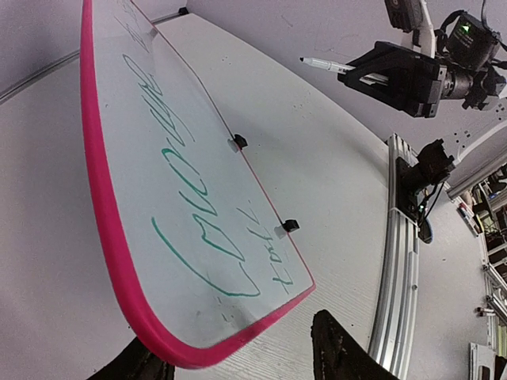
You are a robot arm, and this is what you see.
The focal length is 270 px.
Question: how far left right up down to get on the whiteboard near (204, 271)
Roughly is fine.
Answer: 16 mm left; 16 mm up.

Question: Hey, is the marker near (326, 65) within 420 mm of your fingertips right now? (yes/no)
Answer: Yes.

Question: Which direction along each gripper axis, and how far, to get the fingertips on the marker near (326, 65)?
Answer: 74 mm right; 90 mm up; 194 mm forward.

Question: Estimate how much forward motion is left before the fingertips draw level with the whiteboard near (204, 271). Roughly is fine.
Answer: 11 mm.

